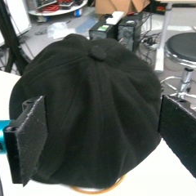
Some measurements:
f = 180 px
Q: Which is farther away in this picture, point (x=185, y=59) or the cap at (x=92, y=93)?
A: point (x=185, y=59)
Q: depth of point (x=42, y=172)
Answer in mm. Number only.
A: 207
Q: Compute the depth of point (x=75, y=16) in camera coordinates. Answer in mm. Number only.
A: 2706
Q: How far is point (x=20, y=23) from where the picture was taken (mm)? Number only.
A: 2140
